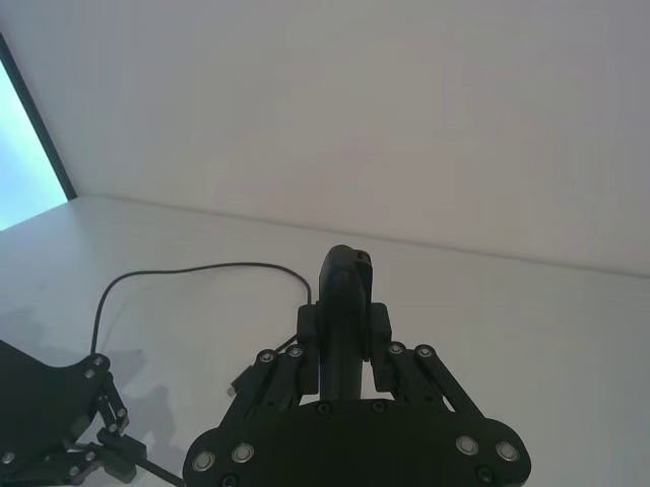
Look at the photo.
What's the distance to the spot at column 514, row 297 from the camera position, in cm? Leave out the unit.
47.3

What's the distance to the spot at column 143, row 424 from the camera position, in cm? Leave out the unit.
35.6

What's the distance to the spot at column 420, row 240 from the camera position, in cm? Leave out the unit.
60.5

